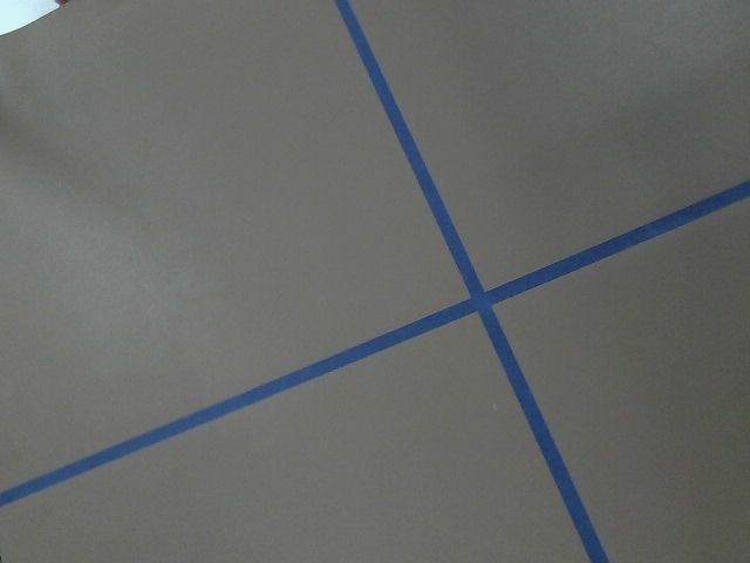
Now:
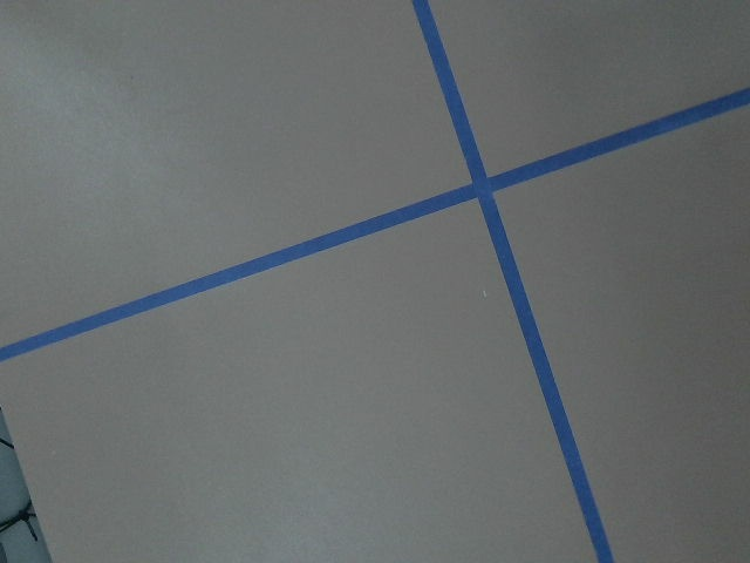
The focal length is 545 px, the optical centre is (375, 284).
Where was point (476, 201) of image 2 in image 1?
[476, 315]
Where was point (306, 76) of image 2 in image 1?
[308, 211]
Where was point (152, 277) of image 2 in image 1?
[161, 410]
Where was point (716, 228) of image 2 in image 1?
[722, 326]
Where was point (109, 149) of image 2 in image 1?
[125, 289]
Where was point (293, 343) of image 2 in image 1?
[301, 472]
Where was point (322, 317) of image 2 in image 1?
[330, 442]
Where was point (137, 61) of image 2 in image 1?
[155, 209]
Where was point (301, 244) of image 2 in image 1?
[307, 368]
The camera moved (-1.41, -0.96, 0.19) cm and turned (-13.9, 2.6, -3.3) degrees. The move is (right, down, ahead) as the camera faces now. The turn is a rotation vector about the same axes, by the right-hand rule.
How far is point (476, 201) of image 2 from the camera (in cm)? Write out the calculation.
Same point in image 1: (476, 315)
Lens distortion: small
With the camera's turn undone = (476, 315) rotated by (13.9, -2.6, 3.3) degrees = (454, 187)
Disparity in x = 454 - 476 = -22 px
Pixels from centre = 454 - 375 = 79 px
Depth = (focal length · move right - pixels from centre · move ahead) / disparity = (545 · (-1.41) - 79 · 0.19) / (-22) = (-768.45 - 15.01) / (-22) = -783.46 / (-22) = 35.6 cm
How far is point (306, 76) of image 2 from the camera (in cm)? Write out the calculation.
Same point in image 1: (308, 211)
Lens distortion: small
With the camera's turn undone = (308, 211) rotated by (13.9, -2.6, 3.3) degrees = (286, 63)
Disparity in x = 286 - 306 = -20 px
Pixels from centre = 286 - 375 = -89 px
Depth = (focal length · move right - pixels from centre · move ahead) / disparity = (545 · (-1.41) - (-89) · 0.19) / (-20) = (-768.45 - (-16.91)) / (-20) = -751.54 / (-20) = 37.6 cm
